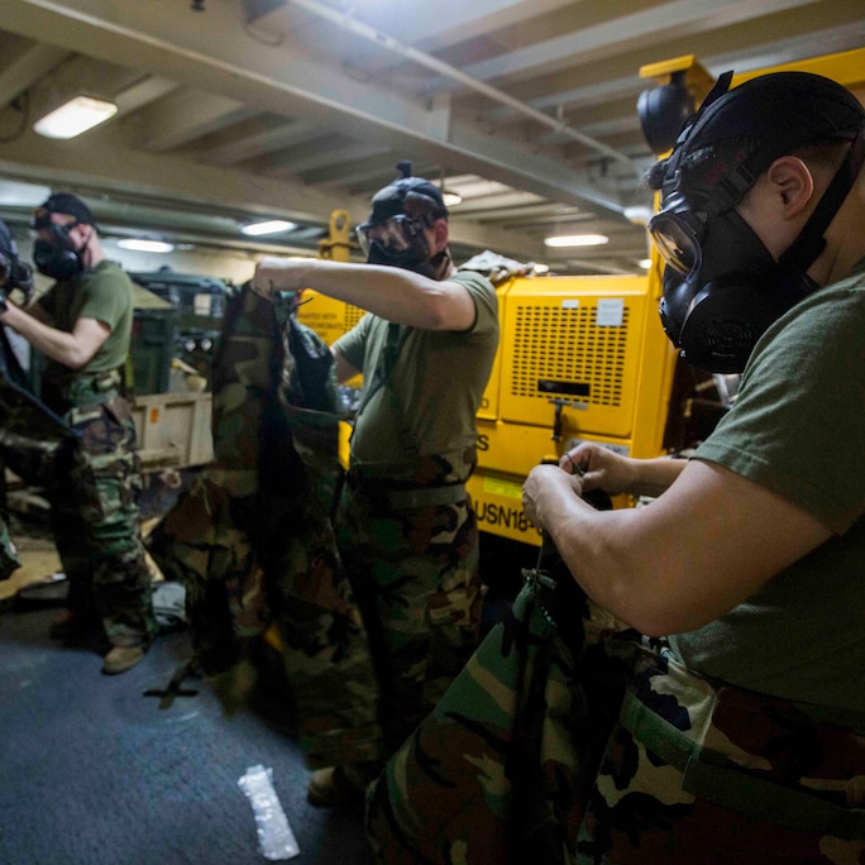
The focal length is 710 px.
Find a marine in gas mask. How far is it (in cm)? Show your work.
Position in the image: (406, 449)
Opposite edges: (362, 791), (406, 162)
Apparent span = sqrt((406 - 362)**2 + (791 - 162)**2) = 631 px
True span ~ 169.9 cm
Distance = focal length * true span / apparent span = 710 * 169.9 / 631 = 191.2 cm
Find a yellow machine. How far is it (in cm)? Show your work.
Position in the image: (552, 378)
Opposite edges: (299, 319), (669, 390)
Apparent span = sqrt((669 - 299)**2 + (390 - 319)**2) = 377 px
True span ~ 133.2 cm
Distance = focal length * true span / apparent span = 710 * 133.2 / 377 = 250.9 cm
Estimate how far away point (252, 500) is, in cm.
150.6
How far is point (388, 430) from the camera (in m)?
1.924
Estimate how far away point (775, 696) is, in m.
0.937
